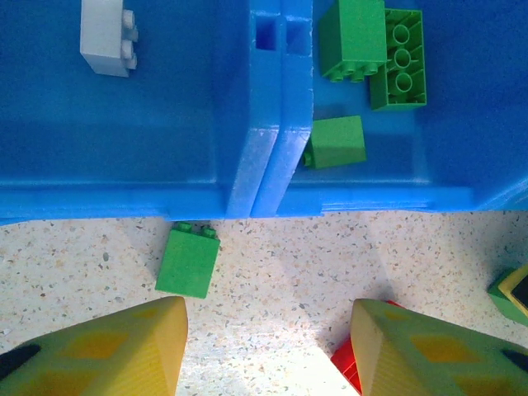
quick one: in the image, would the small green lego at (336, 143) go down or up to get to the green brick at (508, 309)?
down

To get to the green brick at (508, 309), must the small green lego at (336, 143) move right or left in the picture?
right

